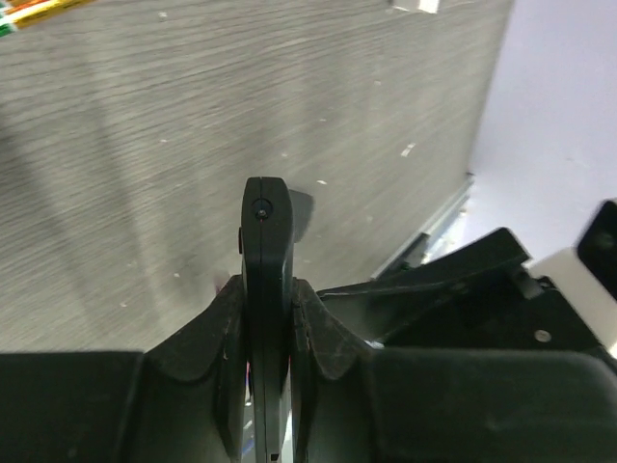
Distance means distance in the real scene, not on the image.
Next, the distance between point 215,199 and point 386,137. That's roughly 21.8 centimeters.
Next, the distance between point 187,239 and point 478,301. That's roughly 16.6 centimeters.
Next, the distance between point 24,339 and point 533,282. That's roughly 25.3 centimeters.
what depth is point 187,239 at 22.7 centimeters from the camera.
Find the distance between point 386,137 and the camera. Maybe 39.9 centimeters.
